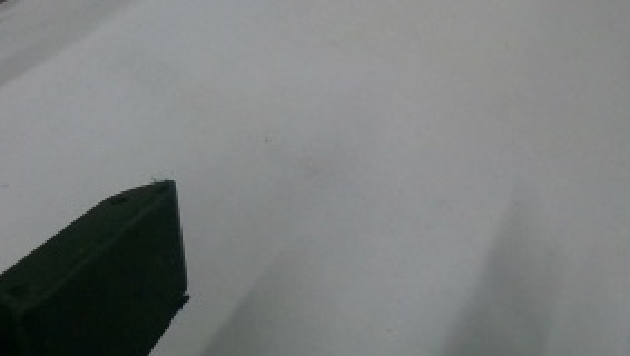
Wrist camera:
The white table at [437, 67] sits 17.4 cm from the camera.
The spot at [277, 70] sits 16.7 cm from the camera.
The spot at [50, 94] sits 15.3 cm from the camera.
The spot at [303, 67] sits 16.8 cm from the camera.
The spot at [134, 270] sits 7.5 cm from the camera.
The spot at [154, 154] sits 14.4 cm from the camera.
